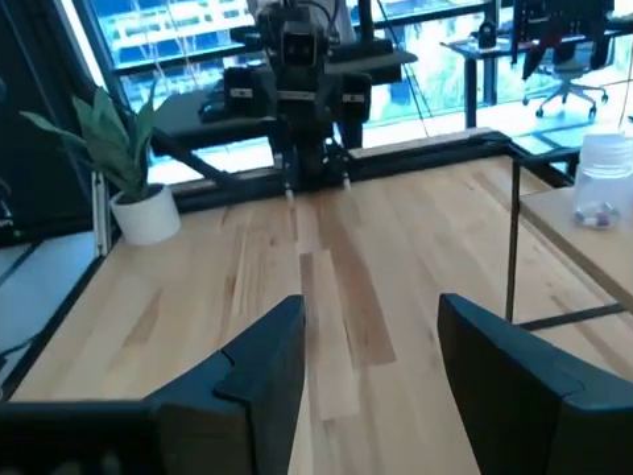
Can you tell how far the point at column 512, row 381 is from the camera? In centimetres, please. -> 6.9 centimetres or so.
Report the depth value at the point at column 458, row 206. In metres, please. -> That's 0.637 metres.
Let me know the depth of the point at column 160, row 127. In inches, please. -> 45.7 inches or so.
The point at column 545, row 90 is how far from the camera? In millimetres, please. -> About 3429 millimetres from the camera.
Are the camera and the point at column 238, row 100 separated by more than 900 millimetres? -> No.
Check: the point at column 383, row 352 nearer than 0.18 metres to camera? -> No.
